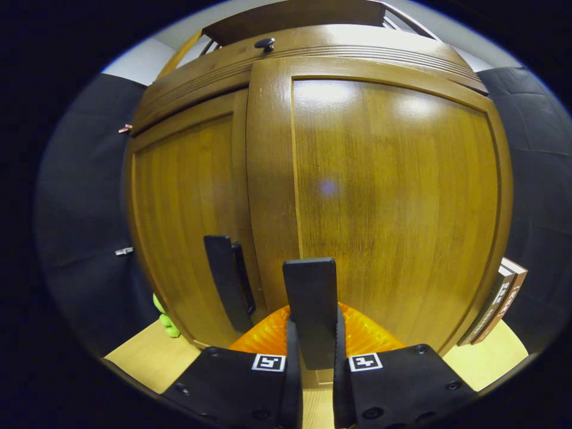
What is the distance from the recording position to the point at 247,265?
195mm

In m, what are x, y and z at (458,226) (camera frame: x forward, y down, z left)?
(0.131, 0.013, -0.169)

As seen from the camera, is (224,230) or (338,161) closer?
(338,161)

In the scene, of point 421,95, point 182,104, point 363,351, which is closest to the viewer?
point 363,351

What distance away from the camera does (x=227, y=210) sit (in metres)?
0.192

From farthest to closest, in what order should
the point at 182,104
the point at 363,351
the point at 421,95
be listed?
the point at 182,104, the point at 421,95, the point at 363,351

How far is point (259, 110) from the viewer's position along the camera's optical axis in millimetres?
132

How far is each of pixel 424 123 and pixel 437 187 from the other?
0.069m

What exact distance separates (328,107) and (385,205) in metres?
0.104

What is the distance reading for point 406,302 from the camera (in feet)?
0.519

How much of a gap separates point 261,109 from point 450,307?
325 mm

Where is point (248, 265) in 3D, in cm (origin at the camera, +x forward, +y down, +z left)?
(19.5, 6.1, 4.2)

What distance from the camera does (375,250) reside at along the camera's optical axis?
0.499ft

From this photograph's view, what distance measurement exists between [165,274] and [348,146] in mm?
318

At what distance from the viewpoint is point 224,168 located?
18.5 cm

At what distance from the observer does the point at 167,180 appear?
210 mm

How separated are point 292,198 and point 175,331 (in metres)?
0.656

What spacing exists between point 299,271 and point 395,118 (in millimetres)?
153

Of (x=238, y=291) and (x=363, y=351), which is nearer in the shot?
(x=363, y=351)

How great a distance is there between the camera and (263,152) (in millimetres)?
139

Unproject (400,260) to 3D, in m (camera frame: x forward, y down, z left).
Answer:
(0.150, 0.049, -0.105)

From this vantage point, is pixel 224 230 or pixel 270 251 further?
pixel 224 230

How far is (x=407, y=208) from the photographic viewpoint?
0.454 ft
